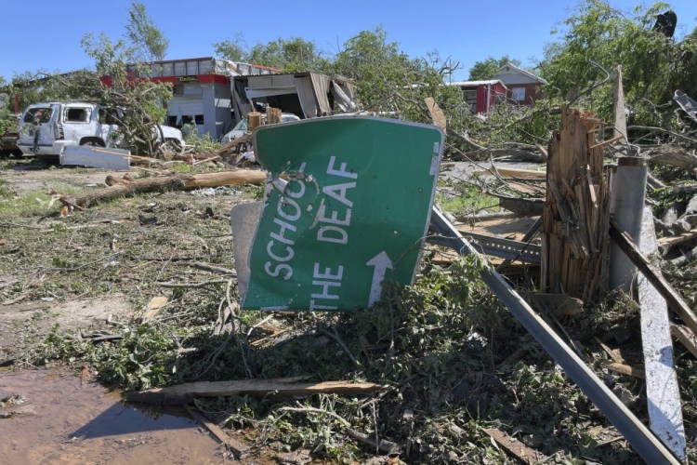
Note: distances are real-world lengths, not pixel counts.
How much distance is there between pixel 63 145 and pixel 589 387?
56.1ft

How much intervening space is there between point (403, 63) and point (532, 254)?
6.52 meters

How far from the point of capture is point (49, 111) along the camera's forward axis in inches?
668

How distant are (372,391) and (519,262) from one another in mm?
1726

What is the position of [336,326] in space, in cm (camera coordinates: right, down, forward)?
(-8, 67, 411)

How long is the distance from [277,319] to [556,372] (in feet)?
7.18

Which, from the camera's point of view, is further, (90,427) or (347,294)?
(347,294)

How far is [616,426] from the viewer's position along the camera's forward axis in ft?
8.88

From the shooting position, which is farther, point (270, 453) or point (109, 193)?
point (109, 193)

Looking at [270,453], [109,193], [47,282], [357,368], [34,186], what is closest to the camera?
[270,453]

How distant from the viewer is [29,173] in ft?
52.0

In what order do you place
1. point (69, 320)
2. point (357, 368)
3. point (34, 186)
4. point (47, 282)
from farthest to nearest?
1. point (34, 186)
2. point (47, 282)
3. point (69, 320)
4. point (357, 368)

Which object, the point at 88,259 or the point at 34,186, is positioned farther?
the point at 34,186

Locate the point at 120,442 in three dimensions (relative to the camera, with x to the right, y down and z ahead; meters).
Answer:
(-1.28, 1.17, 3.23)

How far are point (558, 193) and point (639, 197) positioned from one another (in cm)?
49

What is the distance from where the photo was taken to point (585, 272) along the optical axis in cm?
375

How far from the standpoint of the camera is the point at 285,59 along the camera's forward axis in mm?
49406

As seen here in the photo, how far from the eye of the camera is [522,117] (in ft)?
26.5

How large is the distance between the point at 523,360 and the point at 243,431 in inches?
67.9

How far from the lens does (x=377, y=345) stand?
3.78 metres

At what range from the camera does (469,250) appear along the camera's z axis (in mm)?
3674

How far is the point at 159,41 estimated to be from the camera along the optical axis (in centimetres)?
5612

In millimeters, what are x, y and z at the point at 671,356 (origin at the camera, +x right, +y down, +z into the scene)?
(1770, 680, 3160)
